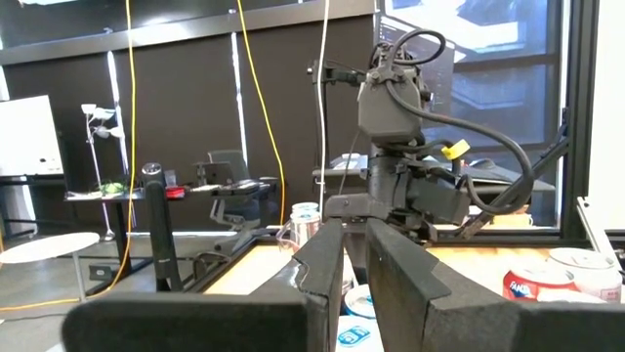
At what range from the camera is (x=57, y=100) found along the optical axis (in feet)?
11.37

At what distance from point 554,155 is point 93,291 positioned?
2899 millimetres

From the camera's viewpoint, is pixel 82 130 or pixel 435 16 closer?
pixel 435 16

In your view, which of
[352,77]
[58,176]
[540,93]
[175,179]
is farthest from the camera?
[58,176]

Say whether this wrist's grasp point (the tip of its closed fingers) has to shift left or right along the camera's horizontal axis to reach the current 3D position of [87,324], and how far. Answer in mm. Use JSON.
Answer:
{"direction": "left", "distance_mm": 36}

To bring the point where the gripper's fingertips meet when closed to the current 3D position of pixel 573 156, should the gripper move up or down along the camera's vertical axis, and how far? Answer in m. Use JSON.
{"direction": "up", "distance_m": 0.066}

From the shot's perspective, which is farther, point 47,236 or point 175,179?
point 47,236

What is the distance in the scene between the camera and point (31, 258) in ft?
4.73

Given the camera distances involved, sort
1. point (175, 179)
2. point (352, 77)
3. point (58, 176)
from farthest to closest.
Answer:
point (58, 176)
point (175, 179)
point (352, 77)

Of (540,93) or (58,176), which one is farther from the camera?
(58,176)

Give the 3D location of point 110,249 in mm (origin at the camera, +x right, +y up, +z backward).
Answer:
(-2023, -695, -3105)

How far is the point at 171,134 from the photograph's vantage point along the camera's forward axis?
3.30m

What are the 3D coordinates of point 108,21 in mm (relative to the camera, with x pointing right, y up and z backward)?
(-2144, 1645, -3253)

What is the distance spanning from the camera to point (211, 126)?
321.4cm

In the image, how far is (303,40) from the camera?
2950 millimetres

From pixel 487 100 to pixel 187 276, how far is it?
10.073 ft

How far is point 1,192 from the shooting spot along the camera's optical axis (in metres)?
3.58

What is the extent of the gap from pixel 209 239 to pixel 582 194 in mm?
3273

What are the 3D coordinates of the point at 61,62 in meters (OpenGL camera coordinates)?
(-2.758, 1.272, -3.397)

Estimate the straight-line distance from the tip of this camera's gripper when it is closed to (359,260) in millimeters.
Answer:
225

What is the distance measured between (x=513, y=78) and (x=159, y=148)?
355.6 centimetres

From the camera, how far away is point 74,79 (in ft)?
11.15

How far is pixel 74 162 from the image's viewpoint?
3.53 m

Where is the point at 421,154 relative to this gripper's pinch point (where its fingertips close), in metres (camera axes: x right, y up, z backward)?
(0.108, 0.046, -0.242)

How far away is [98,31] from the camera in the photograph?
10.782 feet

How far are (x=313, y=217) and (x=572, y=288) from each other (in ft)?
1.09

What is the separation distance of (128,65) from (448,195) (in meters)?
3.80
